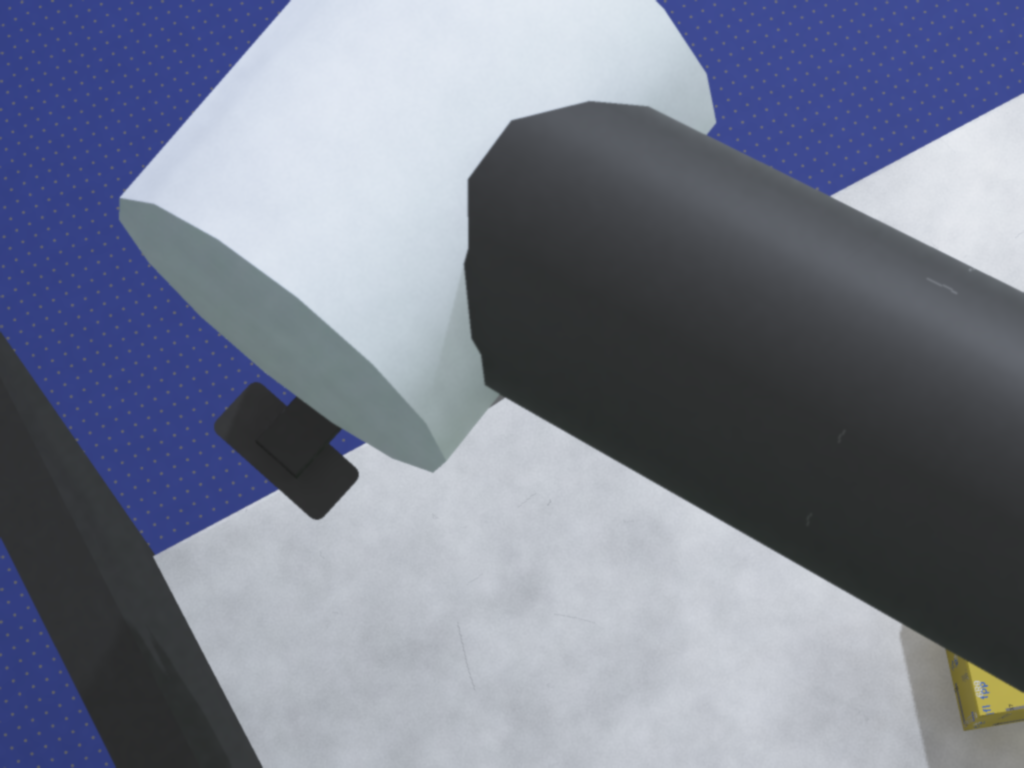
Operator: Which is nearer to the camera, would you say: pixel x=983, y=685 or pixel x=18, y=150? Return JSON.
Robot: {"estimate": "pixel x=983, y=685"}
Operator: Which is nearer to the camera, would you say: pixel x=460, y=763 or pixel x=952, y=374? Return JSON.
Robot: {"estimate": "pixel x=952, y=374"}
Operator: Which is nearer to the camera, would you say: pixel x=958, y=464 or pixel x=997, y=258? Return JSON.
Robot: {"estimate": "pixel x=958, y=464"}
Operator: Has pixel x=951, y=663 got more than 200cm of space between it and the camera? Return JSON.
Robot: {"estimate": false}
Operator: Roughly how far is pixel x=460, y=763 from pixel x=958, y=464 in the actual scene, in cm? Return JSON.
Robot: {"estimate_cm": 60.3}
